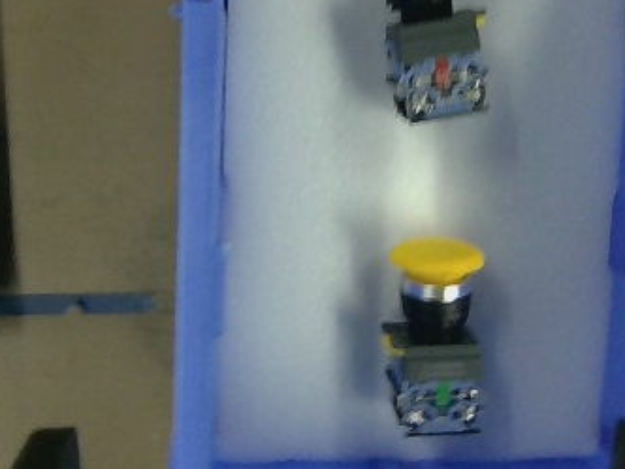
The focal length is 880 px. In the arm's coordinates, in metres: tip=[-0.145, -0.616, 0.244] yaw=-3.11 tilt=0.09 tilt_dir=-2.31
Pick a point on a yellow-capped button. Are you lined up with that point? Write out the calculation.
Yellow-capped button: at (437, 328)
Where the gripper would land: (275, 239)
Offset right in the image ≈ 0.065 m
Offset up in the image ≈ -0.034 m
Image right, in the arm's axes = (cos(yaw), sin(yaw)) = (cos(-3.11), sin(-3.11)) = (-1.000, -0.032)
Image up, in the arm's axes = (-sin(yaw), cos(yaw)) = (0.032, -1.000)
Move = offset right × image right + offset up × image up = 0.065 × (-1.000, -0.032) + (-0.034) × (0.032, -1.000) = (-0.066, 0.032) m
Target = tip + move = (-0.145, -0.616) + (-0.066, 0.032) = (-0.211, -0.584) m
Length of the move = √((-0.066)² + 0.032²) = 0.073 m
Lined up (within 0.02 m)? 0.073 ≥ 0.02, so no
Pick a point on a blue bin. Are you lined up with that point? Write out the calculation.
Blue bin: at (208, 245)
Where the gripper would land: (275, 239)
Offset right in the image ≈ -0.026 m
Offset up in the image ≈ 0.018 m
Image right, in the arm's axes = (cos(yaw), sin(yaw)) = (cos(-3.11), sin(-3.11)) = (-1.000, -0.032)
Image up, in the arm's axes = (-sin(yaw), cos(yaw)) = (0.032, -1.000)
Move = offset right × image right + offset up × image up = -0.026 × (-1.000, -0.032) + 0.018 × (0.032, -1.000) = (0.027, -0.017) m
Target = tip + move = (-0.145, -0.616) + (0.027, -0.017) = (-0.118, -0.633) m
Length of the move = √(0.027² + (-0.017)²) = 0.032 m
Lined up (within 0.02 m)? 0.032 ≥ 0.02, so no
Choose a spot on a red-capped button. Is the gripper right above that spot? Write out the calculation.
Red-capped button: at (428, 17)
Where the gripper would land: (275, 239)
Offset right in the image ≈ 0.060 m
Offset up in the image ≈ 0.092 m
Image right, in the arm's axes = (cos(yaw), sin(yaw)) = (cos(-3.11), sin(-3.11)) = (-1.000, -0.032)
Image up, in the arm's axes = (-sin(yaw), cos(yaw)) = (0.032, -1.000)
Move = offset right × image right + offset up × image up = 0.060 × (-1.000, -0.032) + 0.092 × (0.032, -1.000) = (-0.057, -0.094) m
Target = tip + move = (-0.145, -0.616) + (-0.057, -0.094) = (-0.202, -0.710) m
Length of the move = √((-0.057)² + (-0.094)²) = 0.110 m
Lined up (within 0.02 m)? 0.110 ≥ 0.02, so no
